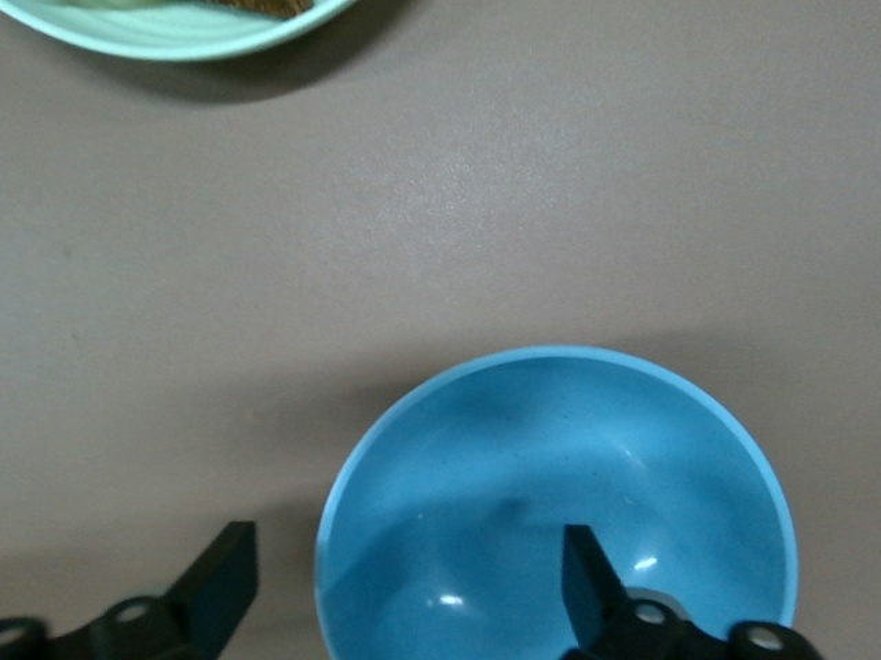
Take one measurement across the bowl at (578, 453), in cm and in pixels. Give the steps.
Physical size ≈ 13.3 cm
Edge pixels: (326, 503), (786, 503)
Size in the image = 786 - 326 = 460 px
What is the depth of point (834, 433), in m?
0.20
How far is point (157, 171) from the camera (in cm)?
19.3
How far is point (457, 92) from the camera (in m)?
0.19
